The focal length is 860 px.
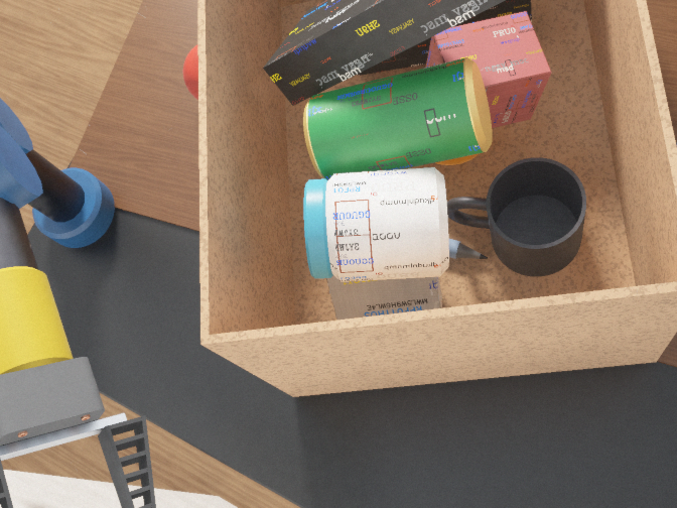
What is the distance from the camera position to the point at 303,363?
0.612 meters

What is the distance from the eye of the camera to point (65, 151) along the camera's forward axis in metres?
2.005

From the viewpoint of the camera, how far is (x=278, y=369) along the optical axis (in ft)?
2.056

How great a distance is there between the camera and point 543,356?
638 mm

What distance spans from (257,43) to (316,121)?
190mm

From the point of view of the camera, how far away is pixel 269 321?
679 millimetres

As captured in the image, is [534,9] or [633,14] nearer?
[633,14]

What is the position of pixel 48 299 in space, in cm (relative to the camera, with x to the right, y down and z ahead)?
(-16.5, 2.6, 48.5)

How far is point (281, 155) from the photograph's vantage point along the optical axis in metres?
0.789

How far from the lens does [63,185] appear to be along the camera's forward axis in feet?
2.537

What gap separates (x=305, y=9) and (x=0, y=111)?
0.325m

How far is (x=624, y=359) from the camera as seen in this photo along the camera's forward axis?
2.192 ft

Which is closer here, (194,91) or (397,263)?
(397,263)

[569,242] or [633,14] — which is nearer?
[633,14]

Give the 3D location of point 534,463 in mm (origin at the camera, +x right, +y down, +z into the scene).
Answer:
(156, 167, 686)

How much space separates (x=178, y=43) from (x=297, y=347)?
1.469ft

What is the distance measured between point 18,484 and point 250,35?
583 mm

